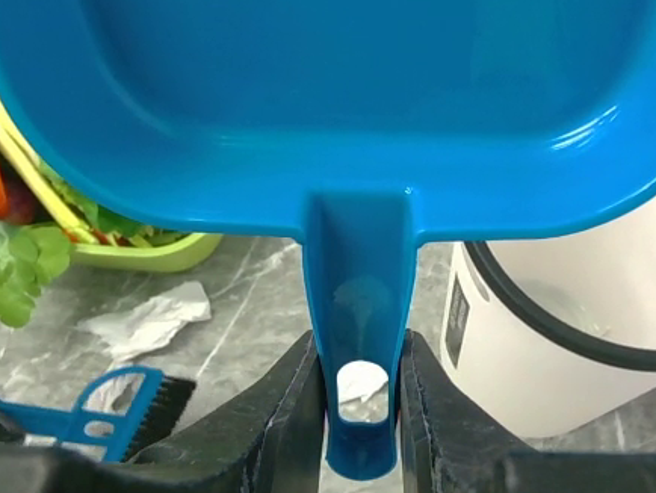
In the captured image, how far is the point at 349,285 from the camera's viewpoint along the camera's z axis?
11.6 centimetres

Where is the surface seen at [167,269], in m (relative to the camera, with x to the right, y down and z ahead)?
(-0.147, 0.022, 0.564)

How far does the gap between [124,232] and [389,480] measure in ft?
1.00

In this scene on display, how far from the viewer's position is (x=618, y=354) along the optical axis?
276 mm

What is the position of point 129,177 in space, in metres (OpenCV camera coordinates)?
(-0.036, -0.012, 0.112)

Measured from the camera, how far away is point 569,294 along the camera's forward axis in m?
0.49

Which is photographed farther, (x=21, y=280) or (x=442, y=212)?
(x=21, y=280)

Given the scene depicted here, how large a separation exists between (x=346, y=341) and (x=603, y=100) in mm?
70

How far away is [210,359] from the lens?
547mm

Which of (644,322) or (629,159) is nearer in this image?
(629,159)

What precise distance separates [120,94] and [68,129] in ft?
0.05

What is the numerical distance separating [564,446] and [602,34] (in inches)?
18.20

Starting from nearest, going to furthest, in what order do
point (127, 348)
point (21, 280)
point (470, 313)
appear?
point (470, 313), point (21, 280), point (127, 348)

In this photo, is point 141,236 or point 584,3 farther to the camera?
point 141,236

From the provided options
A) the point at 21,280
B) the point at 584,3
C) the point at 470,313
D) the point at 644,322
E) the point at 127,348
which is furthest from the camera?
the point at 127,348

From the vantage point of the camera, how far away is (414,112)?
11.7 centimetres

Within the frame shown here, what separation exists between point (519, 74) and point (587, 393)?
0.940 feet

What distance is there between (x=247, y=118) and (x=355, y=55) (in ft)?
0.08

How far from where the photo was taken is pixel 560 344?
287mm

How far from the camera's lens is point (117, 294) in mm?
586

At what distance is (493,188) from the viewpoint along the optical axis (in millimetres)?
111

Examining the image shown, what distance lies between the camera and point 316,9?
4.23 inches

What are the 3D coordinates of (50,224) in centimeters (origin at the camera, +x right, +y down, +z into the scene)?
(-24.8, -1.9, 55.9)
